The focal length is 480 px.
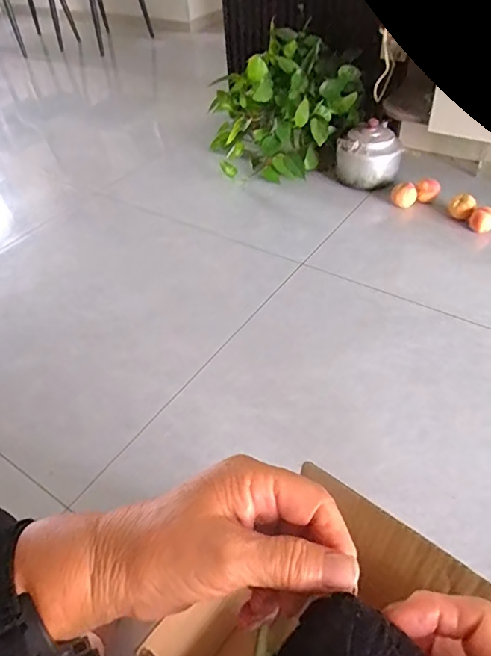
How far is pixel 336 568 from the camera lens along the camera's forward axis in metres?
0.221

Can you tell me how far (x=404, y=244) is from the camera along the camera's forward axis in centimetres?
133.9

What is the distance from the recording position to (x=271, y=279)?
123.1 cm

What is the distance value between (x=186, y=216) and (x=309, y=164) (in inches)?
17.42

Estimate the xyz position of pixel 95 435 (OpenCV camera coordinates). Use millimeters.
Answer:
(-296, 211, 950)

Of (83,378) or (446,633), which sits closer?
(446,633)

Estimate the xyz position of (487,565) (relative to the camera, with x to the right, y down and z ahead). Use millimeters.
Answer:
(362, 354, 722)

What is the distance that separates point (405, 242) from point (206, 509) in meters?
1.251

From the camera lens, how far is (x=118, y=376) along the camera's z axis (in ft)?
3.386

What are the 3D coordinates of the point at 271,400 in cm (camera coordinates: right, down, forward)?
(5.3, 14.4, 96.5)

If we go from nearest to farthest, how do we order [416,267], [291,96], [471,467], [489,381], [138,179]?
[471,467], [489,381], [416,267], [291,96], [138,179]

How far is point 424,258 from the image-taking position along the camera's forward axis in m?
1.290

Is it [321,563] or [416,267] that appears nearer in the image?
[321,563]

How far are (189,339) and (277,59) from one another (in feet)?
3.536

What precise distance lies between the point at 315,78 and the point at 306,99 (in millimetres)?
138

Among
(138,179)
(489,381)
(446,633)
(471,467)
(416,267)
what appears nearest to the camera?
(446,633)

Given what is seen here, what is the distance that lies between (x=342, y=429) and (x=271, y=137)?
1.082 m

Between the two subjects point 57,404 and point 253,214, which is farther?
point 253,214

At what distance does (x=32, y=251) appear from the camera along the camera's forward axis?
1.418 meters

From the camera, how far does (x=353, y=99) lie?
1.520 m

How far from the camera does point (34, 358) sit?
1092 mm

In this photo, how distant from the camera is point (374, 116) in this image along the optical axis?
61.59 inches

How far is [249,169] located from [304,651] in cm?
155.5
